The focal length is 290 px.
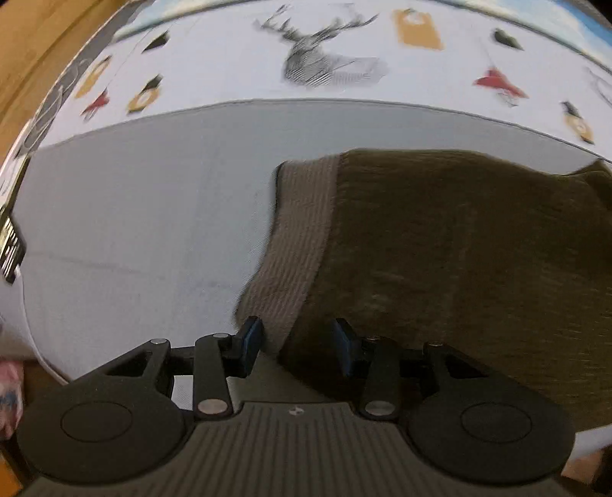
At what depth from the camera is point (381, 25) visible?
29.2 cm

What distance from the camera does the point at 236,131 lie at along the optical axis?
0.266 m

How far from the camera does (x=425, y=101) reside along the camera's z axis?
0.243 metres

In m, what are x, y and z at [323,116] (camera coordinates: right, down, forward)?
(0.024, -0.135, 0.254)

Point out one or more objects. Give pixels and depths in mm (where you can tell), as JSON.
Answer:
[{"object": "lighter ribbed waistband", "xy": [301, 233]}, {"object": "grey sheet", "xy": [134, 229], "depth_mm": 255}, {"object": "deer", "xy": [325, 57], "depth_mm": 282}]

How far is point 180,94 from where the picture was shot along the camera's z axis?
304 mm

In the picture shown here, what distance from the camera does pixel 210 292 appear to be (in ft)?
0.729

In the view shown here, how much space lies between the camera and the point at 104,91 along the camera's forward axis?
35.9cm

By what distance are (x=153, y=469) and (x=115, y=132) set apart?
16.25 inches

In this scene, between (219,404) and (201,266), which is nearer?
(219,404)

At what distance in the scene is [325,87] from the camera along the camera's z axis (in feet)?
0.875

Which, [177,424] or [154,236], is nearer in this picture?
[177,424]

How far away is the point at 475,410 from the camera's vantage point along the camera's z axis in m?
0.053

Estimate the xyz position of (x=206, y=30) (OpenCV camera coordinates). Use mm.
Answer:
(-157, -383, 354)

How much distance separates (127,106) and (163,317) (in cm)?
32.5

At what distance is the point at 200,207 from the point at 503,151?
0.992 feet

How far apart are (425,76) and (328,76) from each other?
0.113 m

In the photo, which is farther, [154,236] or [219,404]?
[154,236]
